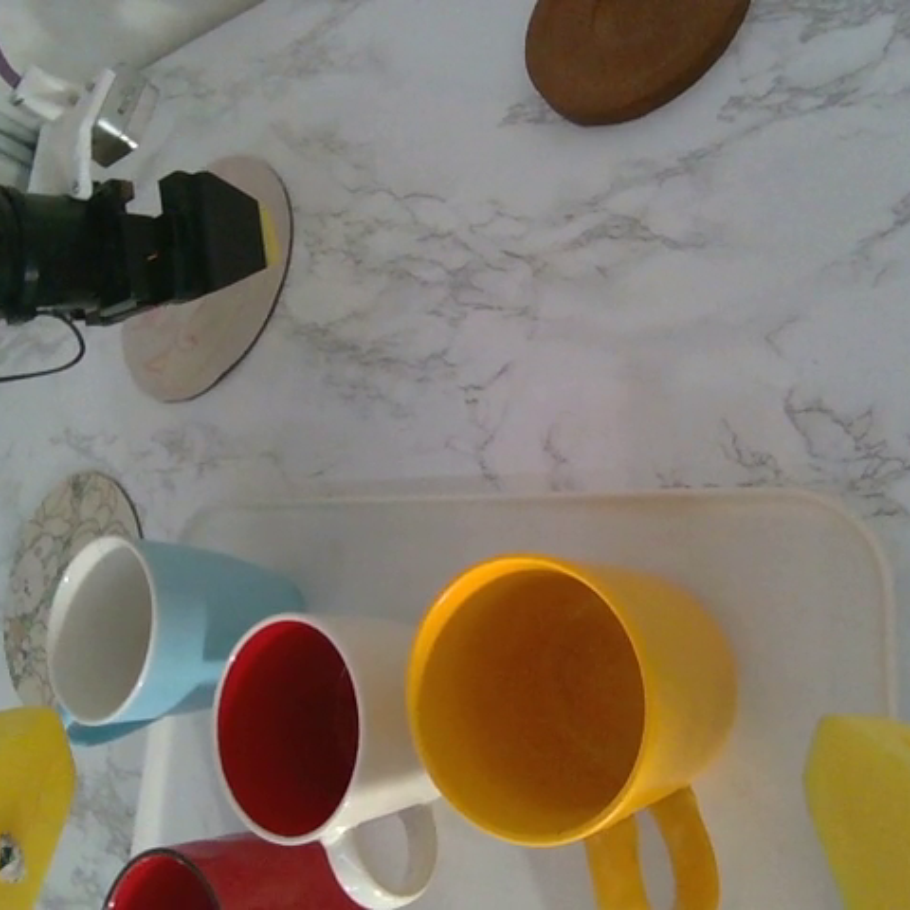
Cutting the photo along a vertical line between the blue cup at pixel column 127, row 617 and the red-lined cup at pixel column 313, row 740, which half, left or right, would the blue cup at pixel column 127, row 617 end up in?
left

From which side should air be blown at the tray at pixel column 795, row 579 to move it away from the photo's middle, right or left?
left

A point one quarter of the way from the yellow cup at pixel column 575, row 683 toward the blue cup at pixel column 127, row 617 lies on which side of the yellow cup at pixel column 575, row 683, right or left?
left

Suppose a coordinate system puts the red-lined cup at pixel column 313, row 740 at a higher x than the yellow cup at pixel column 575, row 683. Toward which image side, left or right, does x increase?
left

